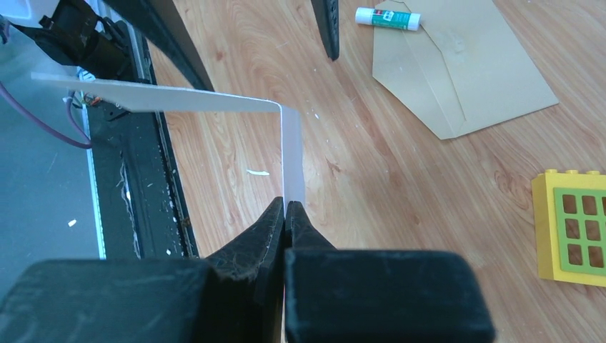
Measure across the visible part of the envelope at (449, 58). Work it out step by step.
Physical size ≈ 16.3 cm
Edge pixels: (380, 82), (516, 37)
Size in pixels = sqrt((516 - 380)^2 + (82 - 37)^2) = 143 px
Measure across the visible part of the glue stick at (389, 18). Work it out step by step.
Physical size ≈ 8.3 cm
Edge pixels: (355, 15), (419, 22)
Size in pixels = sqrt((419 - 355)^2 + (22 - 15)^2) = 64 px
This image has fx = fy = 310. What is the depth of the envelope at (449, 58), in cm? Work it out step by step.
Distance = focal length * physical size / size in pixels = 310 * 16.3 / 143 = 35.3 cm
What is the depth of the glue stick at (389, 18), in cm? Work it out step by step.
Distance = focal length * physical size / size in pixels = 310 * 8.3 / 64 = 40.2 cm
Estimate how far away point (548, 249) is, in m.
0.271
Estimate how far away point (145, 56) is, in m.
0.526
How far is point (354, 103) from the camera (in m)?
0.392
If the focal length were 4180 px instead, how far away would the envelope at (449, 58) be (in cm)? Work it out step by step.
Distance = focal length * physical size / size in pixels = 4180 * 16.3 / 143 = 476.5 cm
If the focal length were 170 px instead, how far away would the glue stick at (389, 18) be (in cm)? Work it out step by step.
Distance = focal length * physical size / size in pixels = 170 * 8.3 / 64 = 22.0 cm
